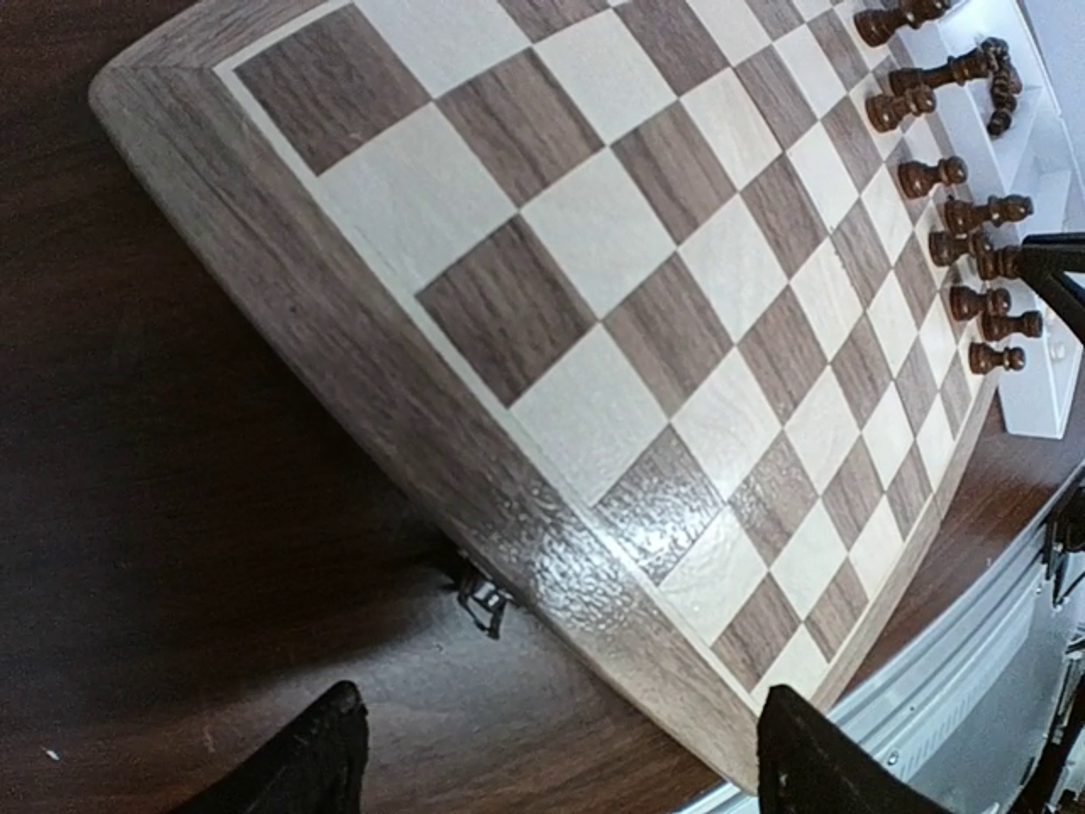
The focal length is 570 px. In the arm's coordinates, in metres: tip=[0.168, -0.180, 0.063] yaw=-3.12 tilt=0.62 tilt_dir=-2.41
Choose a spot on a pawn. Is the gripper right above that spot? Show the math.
Pawn: pixel (985, 356)
Going straight down, the gripper lands at: (463, 619)
Offset right in the image ≈ 0.235 m
Offset up in the image ≈ 0.079 m
Image right, in the arm's axes = (cos(yaw), sin(yaw)) = (cos(-3.12), sin(-3.12)) = (-1.000, -0.022)
Image up, in the arm's axes = (-sin(yaw), cos(yaw)) = (0.022, -1.000)
Move = offset right * image right + offset up * image up = 0.235 * (-1.000, -0.022) + 0.079 * (0.022, -1.000) = (-0.233, -0.084) m
Target = tip + move = (0.168, -0.180) + (-0.233, -0.084) = (-0.065, -0.264) m
Distance to move = sqrt((-0.233)^2 + (-0.084)^2) = 0.248 m
Lined up (within 0.02 m)? 0.248 >= 0.02, so no
